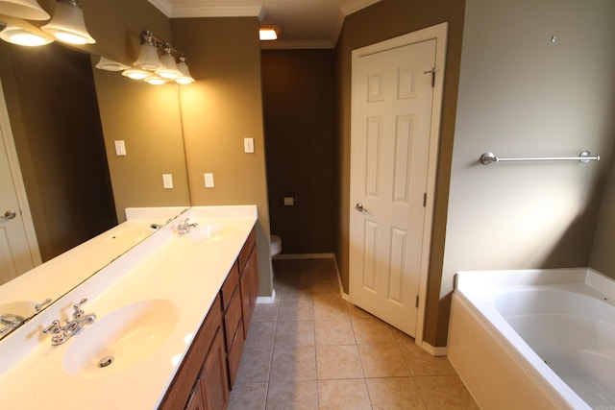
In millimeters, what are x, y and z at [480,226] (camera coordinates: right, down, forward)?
(1110, 135, 1844)

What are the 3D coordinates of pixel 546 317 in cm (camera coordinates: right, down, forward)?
(156, 74, 188)

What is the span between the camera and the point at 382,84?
201cm

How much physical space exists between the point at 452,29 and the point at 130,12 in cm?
187

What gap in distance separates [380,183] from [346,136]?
53cm

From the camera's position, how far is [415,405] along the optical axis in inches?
66.2

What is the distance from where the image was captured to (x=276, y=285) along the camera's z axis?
3059mm

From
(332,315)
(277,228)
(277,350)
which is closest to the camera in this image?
(277,350)

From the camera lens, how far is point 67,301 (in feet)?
3.73

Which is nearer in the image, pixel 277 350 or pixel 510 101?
pixel 510 101

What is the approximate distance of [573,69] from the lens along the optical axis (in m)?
1.66

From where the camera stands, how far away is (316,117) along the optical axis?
3.29 meters

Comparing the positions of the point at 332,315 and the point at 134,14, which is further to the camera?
the point at 332,315

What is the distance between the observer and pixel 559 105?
1700 millimetres

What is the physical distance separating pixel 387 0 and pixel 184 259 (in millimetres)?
2070

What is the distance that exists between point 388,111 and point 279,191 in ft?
5.91

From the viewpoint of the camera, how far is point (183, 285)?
1.38 m

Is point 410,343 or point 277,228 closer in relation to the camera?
point 410,343

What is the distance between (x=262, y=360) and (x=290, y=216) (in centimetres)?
180

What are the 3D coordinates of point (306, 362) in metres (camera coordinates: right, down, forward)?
(-0.01, 1.10, 2.02)

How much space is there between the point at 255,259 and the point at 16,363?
1.56 m

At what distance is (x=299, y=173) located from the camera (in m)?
3.44

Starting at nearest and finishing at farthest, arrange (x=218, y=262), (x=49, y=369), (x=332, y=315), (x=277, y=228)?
1. (x=49, y=369)
2. (x=218, y=262)
3. (x=332, y=315)
4. (x=277, y=228)
